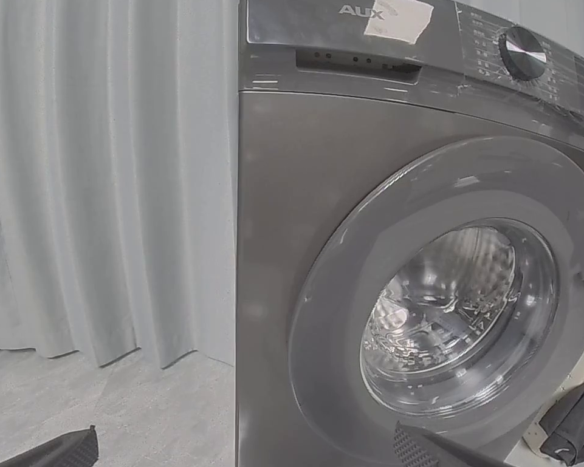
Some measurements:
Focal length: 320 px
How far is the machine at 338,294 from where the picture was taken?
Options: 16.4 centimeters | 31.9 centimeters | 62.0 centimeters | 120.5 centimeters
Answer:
31.9 centimeters
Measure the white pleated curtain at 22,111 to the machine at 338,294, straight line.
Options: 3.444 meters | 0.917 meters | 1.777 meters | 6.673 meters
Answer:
0.917 meters
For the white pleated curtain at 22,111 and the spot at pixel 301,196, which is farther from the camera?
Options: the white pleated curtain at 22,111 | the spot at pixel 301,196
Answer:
the white pleated curtain at 22,111
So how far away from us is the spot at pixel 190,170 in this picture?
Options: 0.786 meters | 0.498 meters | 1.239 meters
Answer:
0.786 meters
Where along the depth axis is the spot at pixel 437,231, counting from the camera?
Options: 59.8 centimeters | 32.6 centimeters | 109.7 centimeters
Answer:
32.6 centimeters
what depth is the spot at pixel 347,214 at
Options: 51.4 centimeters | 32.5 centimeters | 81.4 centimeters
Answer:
32.5 centimeters
